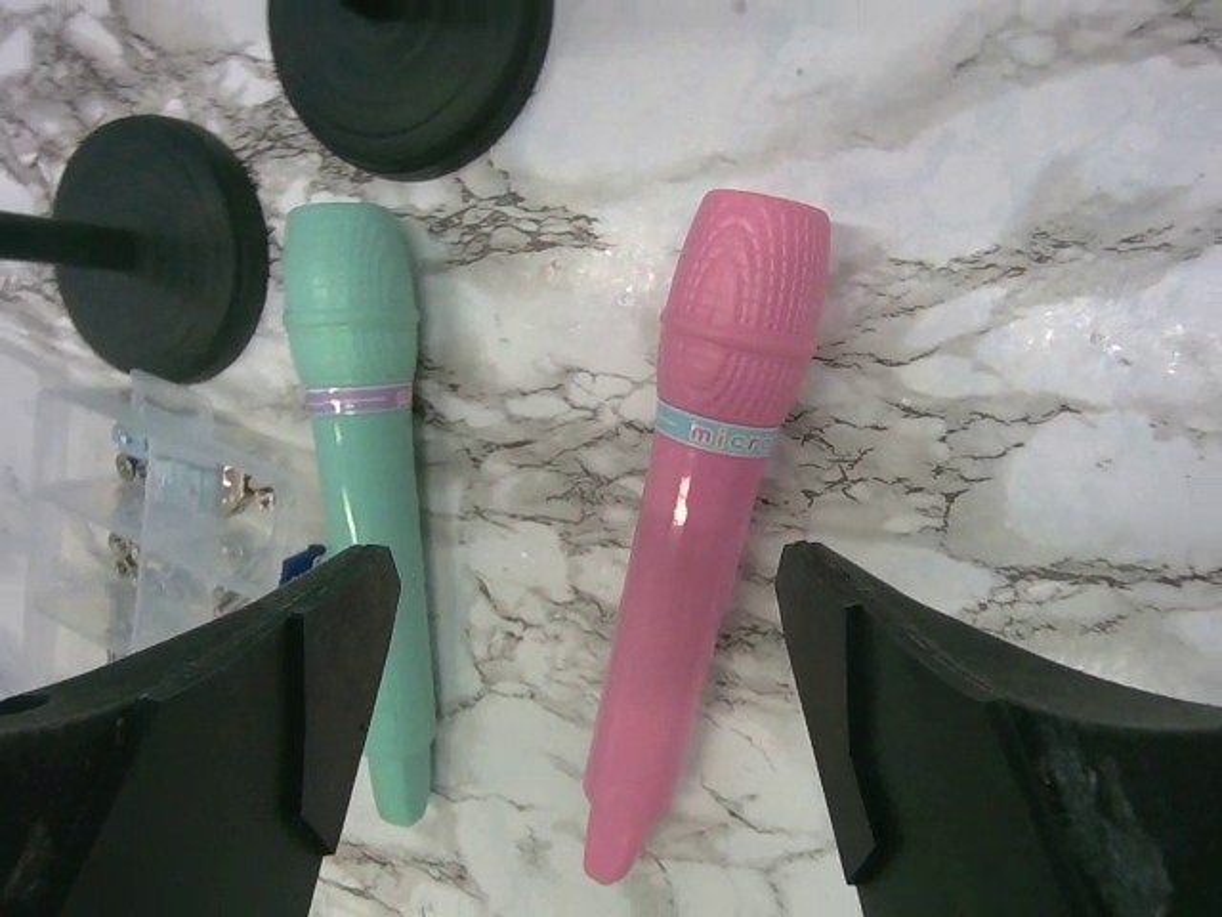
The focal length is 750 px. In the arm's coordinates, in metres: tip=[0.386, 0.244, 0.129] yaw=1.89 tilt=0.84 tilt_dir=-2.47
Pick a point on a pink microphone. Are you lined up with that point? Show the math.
Pink microphone: at (739, 316)
Where the gripper would land if it went straight down: (685, 506)
Gap right in the picture ≈ 0.017 m
Gap up in the picture ≈ 0.052 m
Picture right, in the arm's axes = (cos(yaw), sin(yaw)) = (cos(1.89), sin(1.89)) = (-0.314, 0.949)
Picture up, in the arm's axes = (-sin(yaw), cos(yaw)) = (-0.949, -0.314)
Move = gap right × picture right + gap up × picture up = 0.017 × (-0.314, 0.949) + 0.052 × (-0.949, -0.314) = (-0.055, 0.000) m
New position = tip + move = (0.386, 0.244) + (-0.055, 0.000) = (0.331, 0.244) m
Distance to move = √((-0.055)² + 0.000²) = 0.055 m
Lined up (within 0.02 m)? 0.055 ≥ 0.02, so no
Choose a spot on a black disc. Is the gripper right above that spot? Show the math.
Black disc: at (405, 86)
Where the gripper would land if it went straight down: (685, 506)
Gap right in the picture ≈ -0.103 m
Gap up in the picture ≈ 0.137 m
Picture right, in the arm's axes = (cos(yaw), sin(yaw)) = (cos(1.89), sin(1.89)) = (-0.314, 0.949)
Picture up, in the arm's axes = (-sin(yaw), cos(yaw)) = (-0.949, -0.314)
Move = gap right × picture right + gap up × picture up = -0.103 × (-0.314, 0.949) + 0.137 × (-0.949, -0.314) = (-0.098, -0.141) m
New position = tip + move = (0.386, 0.244) + (-0.098, -0.141) = (0.288, 0.103) m
Distance to move = √((-0.098)² + (-0.141)²) = 0.172 m
Lined up (within 0.02 m)? 0.172 ≥ 0.02, so no
